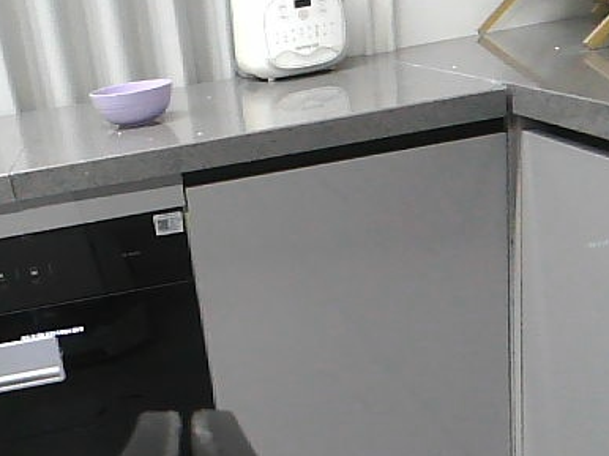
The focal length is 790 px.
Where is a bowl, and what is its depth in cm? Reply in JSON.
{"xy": [127, 104], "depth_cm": 121.5}
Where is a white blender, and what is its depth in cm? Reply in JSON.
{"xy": [287, 14], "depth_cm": 143.6}
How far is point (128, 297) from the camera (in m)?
1.150
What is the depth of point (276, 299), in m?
1.169
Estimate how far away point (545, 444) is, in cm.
119.4
